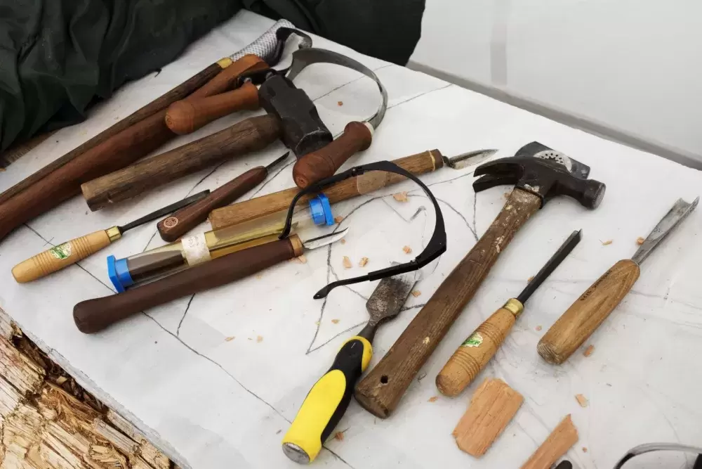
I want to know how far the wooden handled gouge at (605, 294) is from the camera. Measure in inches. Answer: Around 30.1 in.
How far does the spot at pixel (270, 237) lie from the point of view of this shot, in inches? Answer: Around 33.9 in.
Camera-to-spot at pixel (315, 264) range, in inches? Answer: Around 33.7 in.
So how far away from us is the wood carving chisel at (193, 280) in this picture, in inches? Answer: Around 32.2 in.
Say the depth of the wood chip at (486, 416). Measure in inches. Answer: Around 28.8 in.
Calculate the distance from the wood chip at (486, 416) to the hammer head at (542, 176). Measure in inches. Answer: Around 10.8 in.
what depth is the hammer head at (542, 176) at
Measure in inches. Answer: Around 33.8 in.
